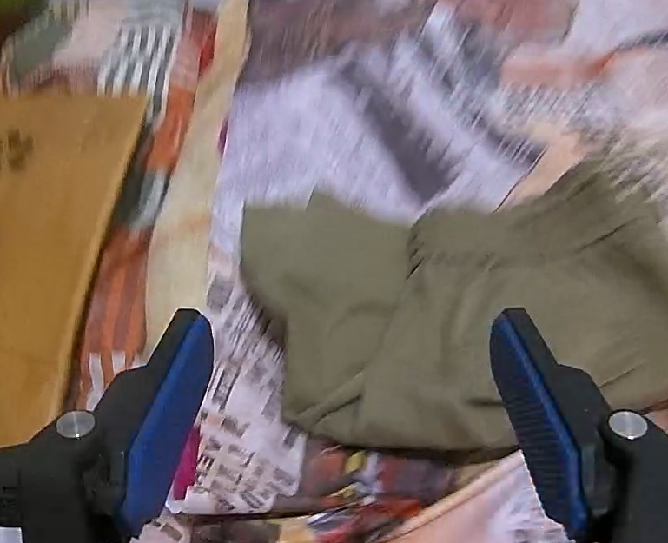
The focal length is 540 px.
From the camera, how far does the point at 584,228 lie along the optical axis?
0.358 metres

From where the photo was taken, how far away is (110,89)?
65.2 cm

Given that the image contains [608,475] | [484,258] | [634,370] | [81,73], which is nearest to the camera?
[608,475]

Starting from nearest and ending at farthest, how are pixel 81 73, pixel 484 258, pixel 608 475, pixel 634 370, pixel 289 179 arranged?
pixel 608 475, pixel 634 370, pixel 484 258, pixel 289 179, pixel 81 73

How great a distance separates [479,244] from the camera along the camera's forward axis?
0.375 meters

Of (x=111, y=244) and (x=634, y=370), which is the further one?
(x=111, y=244)

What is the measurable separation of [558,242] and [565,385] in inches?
11.77

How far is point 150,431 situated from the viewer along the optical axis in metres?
0.084

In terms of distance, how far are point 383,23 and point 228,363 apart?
0.394 metres

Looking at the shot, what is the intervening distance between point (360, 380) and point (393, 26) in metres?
0.392

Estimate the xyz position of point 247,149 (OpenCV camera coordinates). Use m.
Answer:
(-0.081, -0.112, 0.483)

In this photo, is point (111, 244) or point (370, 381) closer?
point (370, 381)

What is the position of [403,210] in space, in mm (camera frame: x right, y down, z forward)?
(62, -54, 471)

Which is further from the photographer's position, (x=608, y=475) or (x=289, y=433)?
(x=289, y=433)

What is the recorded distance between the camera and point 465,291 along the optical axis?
354 mm

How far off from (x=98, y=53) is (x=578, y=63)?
2.163ft

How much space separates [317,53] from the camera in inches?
20.70

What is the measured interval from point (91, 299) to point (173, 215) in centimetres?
11.1

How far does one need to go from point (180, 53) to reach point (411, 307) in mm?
564

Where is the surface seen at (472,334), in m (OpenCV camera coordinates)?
(0.088, 0.042, 0.334)

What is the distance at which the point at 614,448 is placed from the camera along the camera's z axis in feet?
0.244

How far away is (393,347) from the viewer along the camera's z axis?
33.9 cm

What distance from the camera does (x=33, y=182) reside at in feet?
1.646
